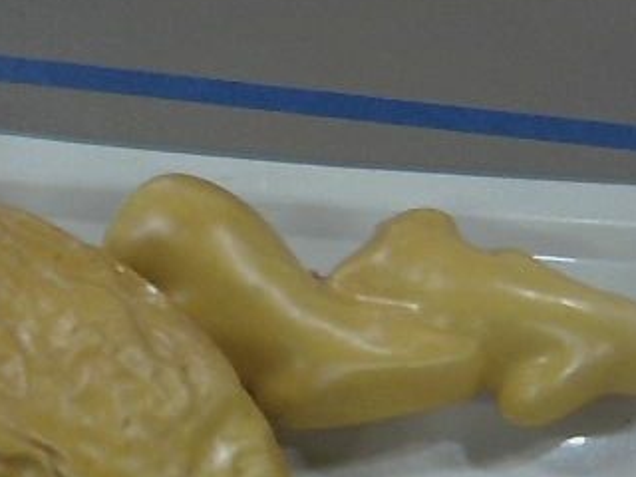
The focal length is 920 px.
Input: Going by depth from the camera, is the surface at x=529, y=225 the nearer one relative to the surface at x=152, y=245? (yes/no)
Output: No.
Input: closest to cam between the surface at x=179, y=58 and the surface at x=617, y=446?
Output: The surface at x=617, y=446.
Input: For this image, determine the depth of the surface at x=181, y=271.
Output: Roughly 17.8 cm.
